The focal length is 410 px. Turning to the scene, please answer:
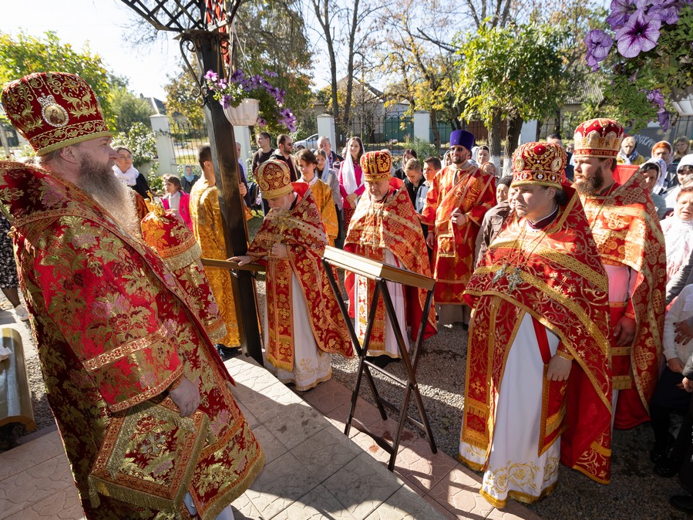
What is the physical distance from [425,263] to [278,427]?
2.45 m

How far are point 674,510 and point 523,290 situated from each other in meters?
1.95

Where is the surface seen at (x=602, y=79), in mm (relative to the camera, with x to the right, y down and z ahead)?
(1395, -984, 2157)

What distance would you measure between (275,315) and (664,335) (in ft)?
11.2

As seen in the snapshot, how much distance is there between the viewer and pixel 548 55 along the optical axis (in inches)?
250

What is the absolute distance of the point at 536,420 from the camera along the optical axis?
99.4 inches

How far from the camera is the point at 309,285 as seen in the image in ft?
13.7

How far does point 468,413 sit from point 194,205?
12.9 feet

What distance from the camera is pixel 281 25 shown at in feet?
62.6

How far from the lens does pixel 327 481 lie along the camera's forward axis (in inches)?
107

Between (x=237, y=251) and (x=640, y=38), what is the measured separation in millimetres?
3598

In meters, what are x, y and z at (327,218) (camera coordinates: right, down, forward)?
(-0.25, -0.58, 5.84)

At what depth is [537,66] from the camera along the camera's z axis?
6.40 m

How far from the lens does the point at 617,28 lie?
1.72 metres

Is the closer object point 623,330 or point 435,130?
point 623,330

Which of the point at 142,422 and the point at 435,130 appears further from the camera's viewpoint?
the point at 435,130

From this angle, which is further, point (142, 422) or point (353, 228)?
point (353, 228)

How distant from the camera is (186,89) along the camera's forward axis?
25334 mm

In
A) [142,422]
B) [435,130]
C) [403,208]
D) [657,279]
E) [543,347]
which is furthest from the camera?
[435,130]

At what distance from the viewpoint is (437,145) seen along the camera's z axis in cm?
2264

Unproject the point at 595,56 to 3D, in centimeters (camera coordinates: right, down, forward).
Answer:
(117, -96, 187)

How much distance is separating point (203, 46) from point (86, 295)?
112 inches

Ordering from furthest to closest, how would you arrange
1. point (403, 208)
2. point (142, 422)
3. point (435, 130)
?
point (435, 130), point (403, 208), point (142, 422)
